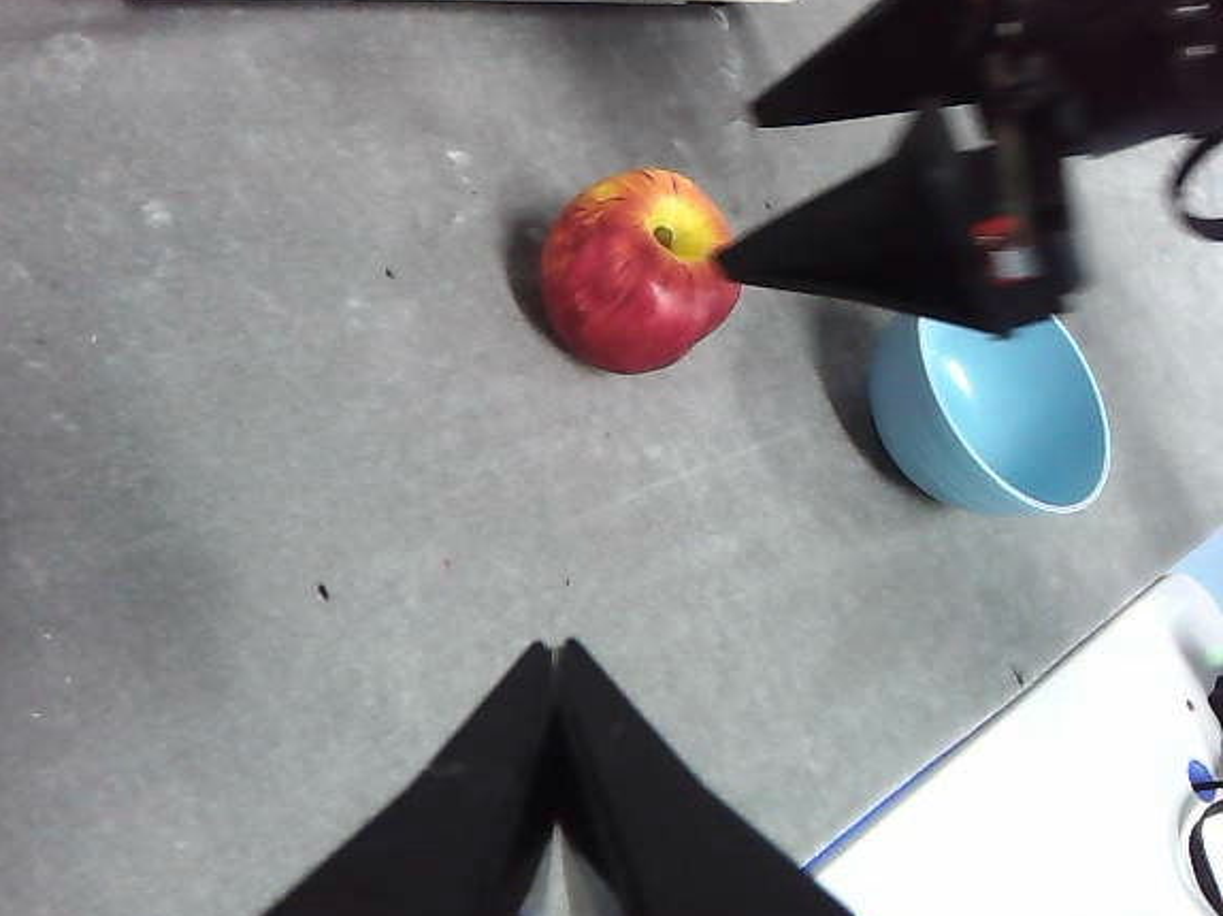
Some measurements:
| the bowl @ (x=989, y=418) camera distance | 49.0 cm |
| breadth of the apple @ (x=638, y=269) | 7.9 cm |
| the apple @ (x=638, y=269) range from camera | 35.3 cm |
